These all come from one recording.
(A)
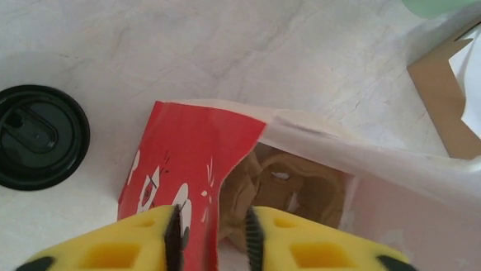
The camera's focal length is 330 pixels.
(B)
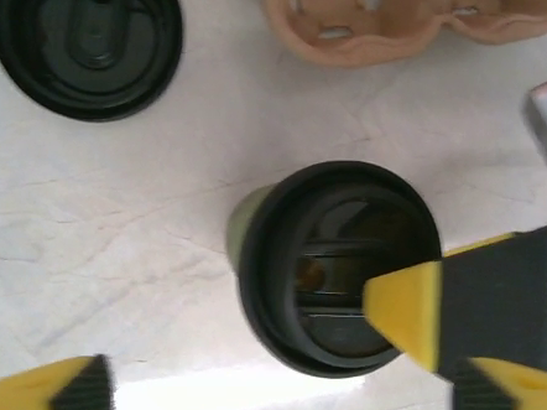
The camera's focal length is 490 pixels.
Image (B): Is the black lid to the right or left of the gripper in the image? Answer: left
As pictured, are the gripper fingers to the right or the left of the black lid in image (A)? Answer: right
